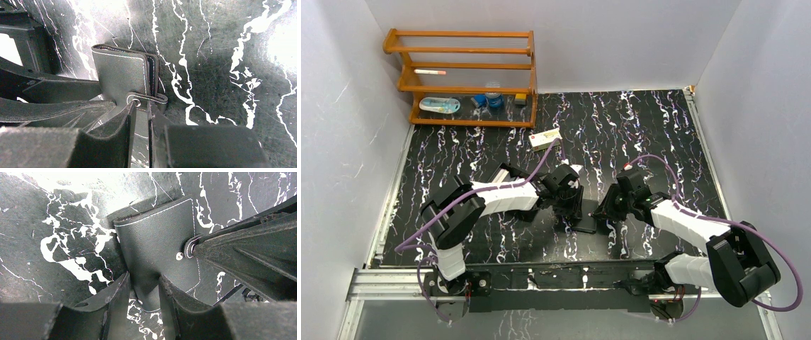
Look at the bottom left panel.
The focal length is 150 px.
**Let me know whether the spot at <193, 295> is farther from the camera than 410 mm.**
Nope

**Let me know whether the leather near <157, 238> is farther from the camera than 60 mm.**
Yep

**Let me know whether the spot at <130, 266> is farther from the camera than 100 mm.**
Yep

**Let me know whether the spot at <148, 263> is farther from the camera than 100 mm.**
Yep

**Let me know whether the spot at <86, 258> is farther from the camera than 280 mm.**
Nope

**Let me know whether the spot at <172, 257> is farther from the camera than 200 mm.**
Nope

**What distance separates the spot at <60, 240> from the camera, in millimeters?**
115

